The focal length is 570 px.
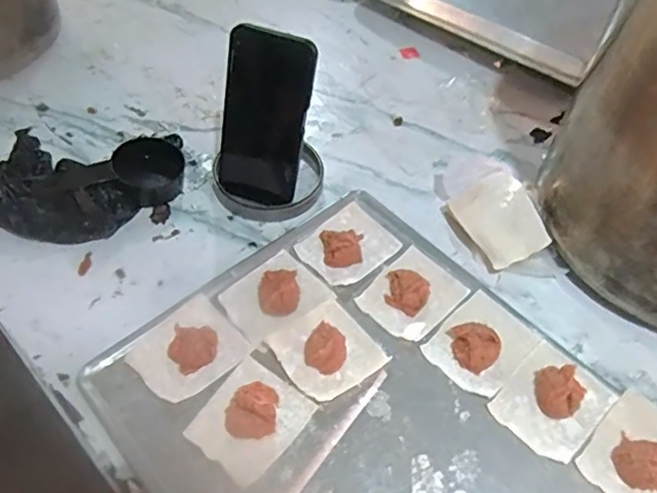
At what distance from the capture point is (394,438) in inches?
17.68

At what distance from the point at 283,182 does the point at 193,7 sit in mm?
411

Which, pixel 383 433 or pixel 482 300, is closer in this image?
pixel 383 433

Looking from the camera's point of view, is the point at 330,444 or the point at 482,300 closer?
the point at 330,444

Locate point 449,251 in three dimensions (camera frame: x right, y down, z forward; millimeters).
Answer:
(120, 4, 573)

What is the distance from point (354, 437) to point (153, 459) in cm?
15.1

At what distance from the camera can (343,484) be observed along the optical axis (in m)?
0.424

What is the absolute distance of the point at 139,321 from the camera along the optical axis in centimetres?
49.9

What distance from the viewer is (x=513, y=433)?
45.7cm

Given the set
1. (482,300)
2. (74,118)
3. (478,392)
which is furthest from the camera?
(74,118)

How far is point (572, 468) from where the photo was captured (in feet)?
1.451

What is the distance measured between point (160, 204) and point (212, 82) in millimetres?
215

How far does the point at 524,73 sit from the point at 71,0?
0.658 meters

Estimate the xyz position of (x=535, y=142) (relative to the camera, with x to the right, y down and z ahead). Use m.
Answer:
(0.248, -0.125, 0.693)

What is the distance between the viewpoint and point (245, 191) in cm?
59.4

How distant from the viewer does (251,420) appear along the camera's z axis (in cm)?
44.0

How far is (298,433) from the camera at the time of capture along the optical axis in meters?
0.445

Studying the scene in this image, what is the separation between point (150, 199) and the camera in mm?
576

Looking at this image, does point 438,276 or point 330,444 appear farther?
point 438,276

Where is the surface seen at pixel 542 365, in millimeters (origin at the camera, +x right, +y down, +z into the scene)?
(181, 100, 491)

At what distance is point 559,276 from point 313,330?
247mm

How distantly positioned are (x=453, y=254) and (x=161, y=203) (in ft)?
0.977

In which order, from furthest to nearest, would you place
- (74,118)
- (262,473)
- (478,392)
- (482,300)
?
1. (74,118)
2. (482,300)
3. (478,392)
4. (262,473)
